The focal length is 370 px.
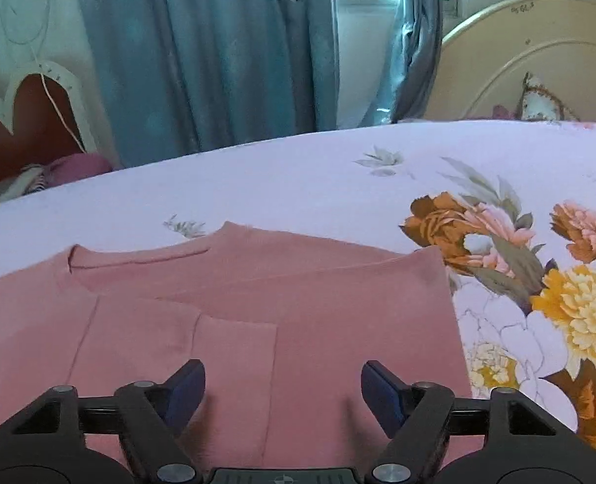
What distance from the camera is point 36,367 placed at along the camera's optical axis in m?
0.208

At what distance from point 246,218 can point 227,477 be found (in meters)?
0.297

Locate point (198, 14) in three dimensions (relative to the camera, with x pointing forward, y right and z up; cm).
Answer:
(99.9, -31.1, 74.9)

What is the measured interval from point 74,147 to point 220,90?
25.10 inches

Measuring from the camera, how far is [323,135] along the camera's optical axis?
475 millimetres

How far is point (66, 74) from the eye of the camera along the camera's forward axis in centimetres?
107.4

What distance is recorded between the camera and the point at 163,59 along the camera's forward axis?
1.059m

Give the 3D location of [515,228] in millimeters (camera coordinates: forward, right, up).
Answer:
(301, 204, 17)

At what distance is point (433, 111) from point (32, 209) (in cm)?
124.6

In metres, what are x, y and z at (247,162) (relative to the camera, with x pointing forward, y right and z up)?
(0.436, -0.061, 0.097)

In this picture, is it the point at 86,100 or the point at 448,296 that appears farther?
the point at 86,100

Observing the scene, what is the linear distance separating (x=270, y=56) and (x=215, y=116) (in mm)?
287

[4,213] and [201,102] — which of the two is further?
[201,102]

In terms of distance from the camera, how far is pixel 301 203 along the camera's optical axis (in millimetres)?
351

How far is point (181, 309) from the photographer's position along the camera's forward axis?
249 mm

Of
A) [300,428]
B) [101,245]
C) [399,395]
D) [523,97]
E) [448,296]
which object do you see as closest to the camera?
[399,395]

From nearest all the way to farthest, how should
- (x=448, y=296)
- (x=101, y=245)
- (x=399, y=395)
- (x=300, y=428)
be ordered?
(x=399, y=395) < (x=300, y=428) < (x=448, y=296) < (x=101, y=245)

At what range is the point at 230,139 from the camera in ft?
4.174

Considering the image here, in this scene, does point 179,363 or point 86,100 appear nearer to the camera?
point 179,363

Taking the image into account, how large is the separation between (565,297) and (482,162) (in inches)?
8.34

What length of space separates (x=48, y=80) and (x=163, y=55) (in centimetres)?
49.4

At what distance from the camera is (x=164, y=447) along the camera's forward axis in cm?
6.1

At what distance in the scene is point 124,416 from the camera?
7.2 centimetres
